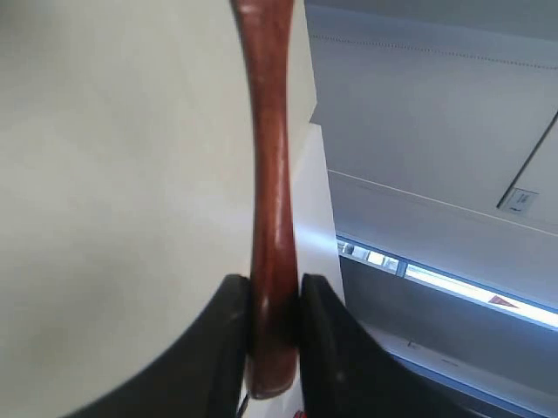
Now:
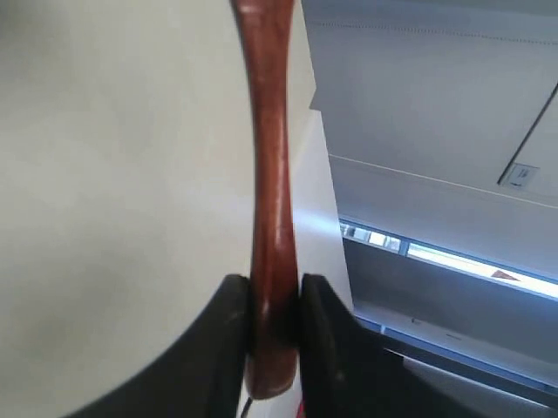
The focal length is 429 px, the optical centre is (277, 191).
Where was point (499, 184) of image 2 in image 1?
[498, 208]
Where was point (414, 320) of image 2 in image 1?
[411, 344]
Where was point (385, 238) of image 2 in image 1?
[384, 257]
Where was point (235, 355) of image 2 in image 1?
on the gripper
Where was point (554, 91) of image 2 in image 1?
[555, 117]
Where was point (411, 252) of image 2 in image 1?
[409, 273]
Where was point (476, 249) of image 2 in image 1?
[475, 273]
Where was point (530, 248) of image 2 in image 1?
[529, 274]
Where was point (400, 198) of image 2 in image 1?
[400, 219]
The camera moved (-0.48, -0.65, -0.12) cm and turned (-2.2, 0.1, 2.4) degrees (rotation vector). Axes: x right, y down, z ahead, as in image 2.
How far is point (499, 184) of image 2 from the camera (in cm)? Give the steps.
In image 1: (498, 208)
Lens distortion: small
With the camera's turn undone = (498, 208) rotated by (2.2, -0.1, -2.4) degrees = (497, 182)
Parallax in x = 497 - 499 = -2 px, too small to triangulate
Depth by eye ~ 137.2 cm
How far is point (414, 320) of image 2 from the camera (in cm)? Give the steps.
In image 1: (411, 344)
Lens distortion: small
With the camera's turn undone = (411, 344) rotated by (2.2, -0.1, -2.4) degrees = (414, 320)
Parallax in x = 414 - 414 = 0 px, too small to triangulate
Depth by eye ~ 314.8 cm
